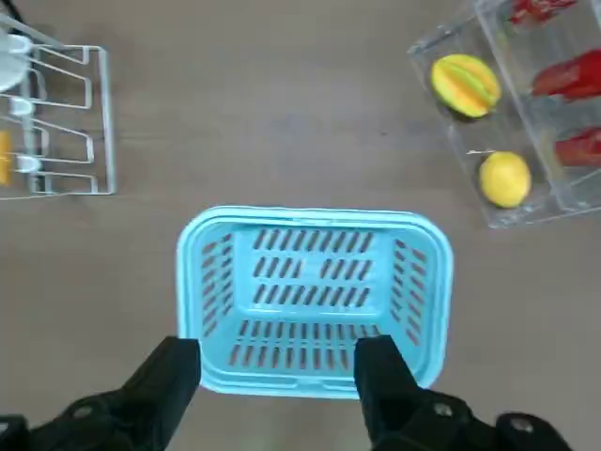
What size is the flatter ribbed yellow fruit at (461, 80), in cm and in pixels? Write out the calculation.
Actual size ≈ 10.3 cm
Opposite edges: (437, 61), (493, 106)
Size in pixels = √((493 - 437)² + (106 - 61)²) = 72 px
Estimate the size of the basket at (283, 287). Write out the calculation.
Actual size ≈ 32.2 cm
Opposite edges: (178, 299), (448, 307)
Size in pixels = √((448 - 178)² + (307 - 299)²) = 270 px
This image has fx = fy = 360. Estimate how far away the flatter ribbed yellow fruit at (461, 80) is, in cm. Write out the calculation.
Depth = focal length × actual size / size in pixels = 360 × 10.3 / 72 = 51.5 cm
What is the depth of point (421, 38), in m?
0.548
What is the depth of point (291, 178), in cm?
58.8
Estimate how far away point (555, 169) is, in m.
0.572
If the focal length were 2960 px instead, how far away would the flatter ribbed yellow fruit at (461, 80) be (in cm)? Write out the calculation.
Depth = focal length × actual size / size in pixels = 2960 × 10.3 / 72 = 423.4 cm
